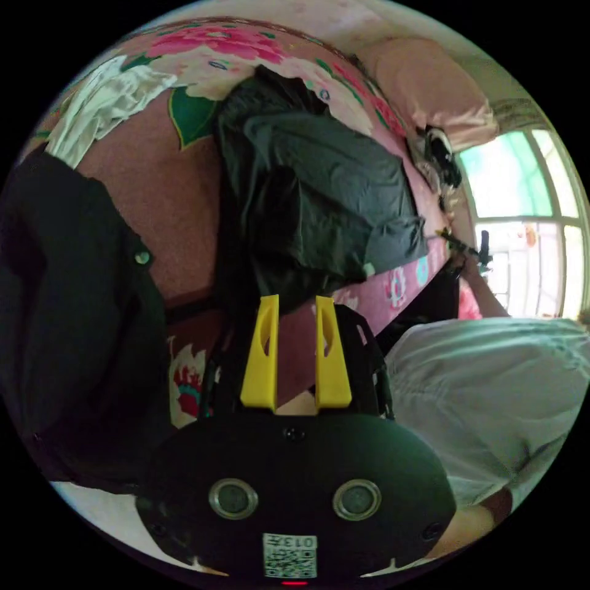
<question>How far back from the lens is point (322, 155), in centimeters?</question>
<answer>27.7</answer>
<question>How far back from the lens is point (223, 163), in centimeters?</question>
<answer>17.2</answer>
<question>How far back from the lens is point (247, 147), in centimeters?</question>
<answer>17.3</answer>
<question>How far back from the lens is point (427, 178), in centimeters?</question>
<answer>71.1</answer>
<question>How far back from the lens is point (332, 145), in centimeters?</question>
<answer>29.4</answer>
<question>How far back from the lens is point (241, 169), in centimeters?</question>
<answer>17.8</answer>
